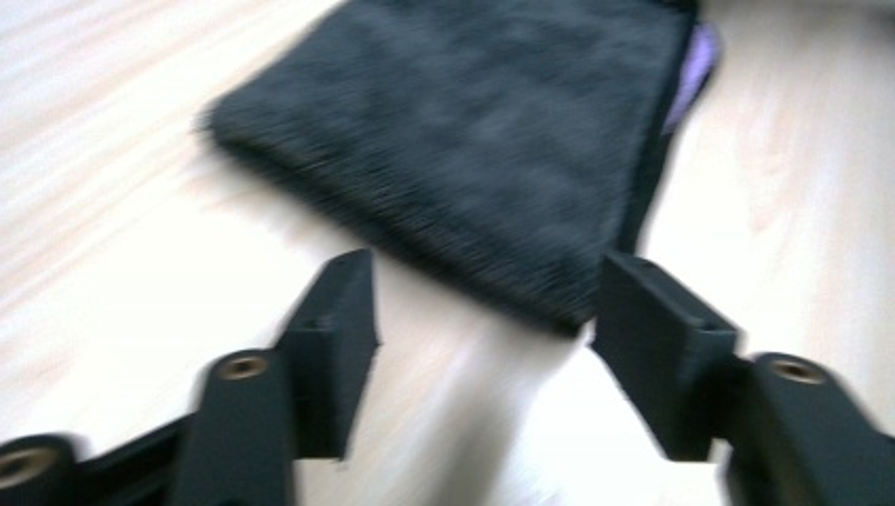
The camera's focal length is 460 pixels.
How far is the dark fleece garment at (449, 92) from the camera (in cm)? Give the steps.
True span ≈ 15.8 cm
Edge pixels: (313, 32), (653, 183)
Apparent span = √((653 - 313)² + (183 - 32)²) = 372 px
Distance from the camera = focal length × true span / apparent span = 460 × 15.8 / 372 = 19.5 cm
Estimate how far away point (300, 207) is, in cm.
16.6
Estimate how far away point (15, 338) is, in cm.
13.0
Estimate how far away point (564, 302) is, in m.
0.146
